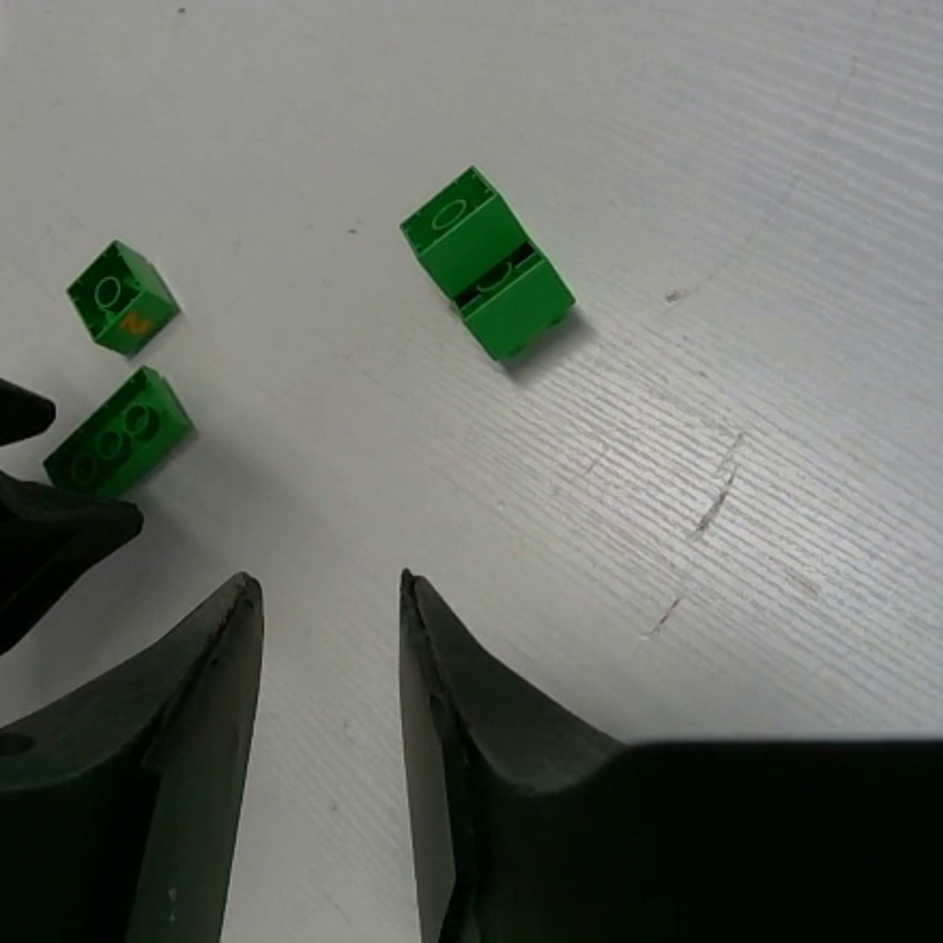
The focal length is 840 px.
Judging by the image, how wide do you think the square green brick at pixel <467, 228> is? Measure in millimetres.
about 31 millimetres

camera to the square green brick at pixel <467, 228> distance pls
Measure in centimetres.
about 25.9 centimetres

